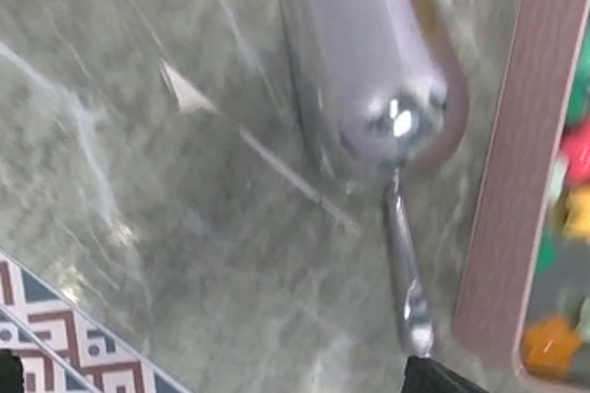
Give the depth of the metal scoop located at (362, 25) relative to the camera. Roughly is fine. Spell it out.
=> Twenty-four centimetres
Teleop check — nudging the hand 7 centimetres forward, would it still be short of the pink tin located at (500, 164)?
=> Yes
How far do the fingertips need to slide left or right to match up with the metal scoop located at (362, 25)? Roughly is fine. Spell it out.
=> Right by five centimetres
